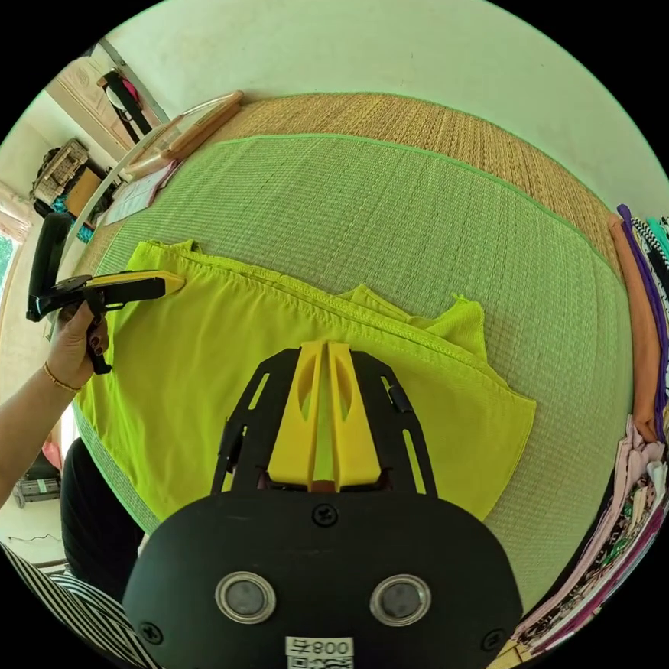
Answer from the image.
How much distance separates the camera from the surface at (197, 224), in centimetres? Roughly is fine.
Around 36 centimetres.
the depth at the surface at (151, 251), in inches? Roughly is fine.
Around 14 inches.
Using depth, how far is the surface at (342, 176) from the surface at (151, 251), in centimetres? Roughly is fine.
Around 42 centimetres.
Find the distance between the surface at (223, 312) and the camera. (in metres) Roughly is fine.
Around 0.29 metres.
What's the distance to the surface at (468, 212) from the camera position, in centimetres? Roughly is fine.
Around 28 centimetres.
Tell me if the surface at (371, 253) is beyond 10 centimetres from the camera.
Yes.
